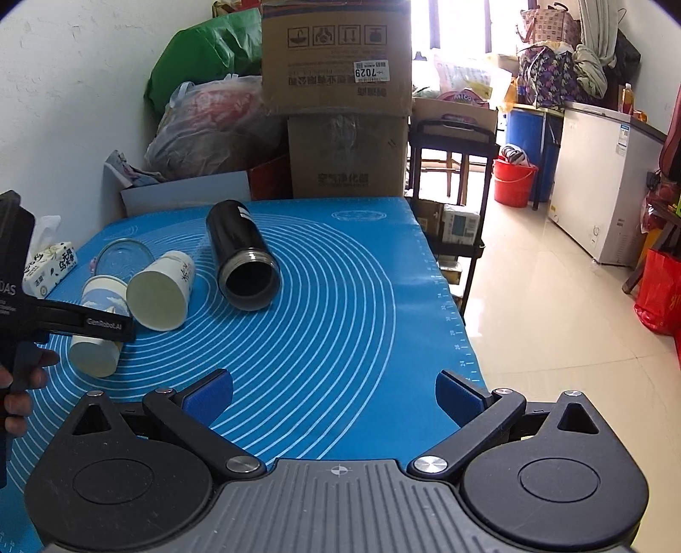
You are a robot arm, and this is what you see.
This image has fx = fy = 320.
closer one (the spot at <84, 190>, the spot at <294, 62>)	the spot at <294, 62>
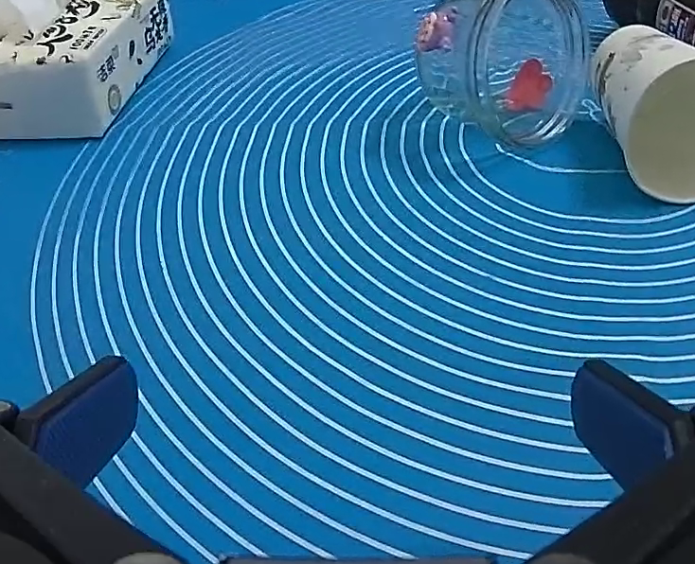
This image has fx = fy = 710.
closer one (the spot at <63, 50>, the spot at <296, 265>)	the spot at <296, 265>
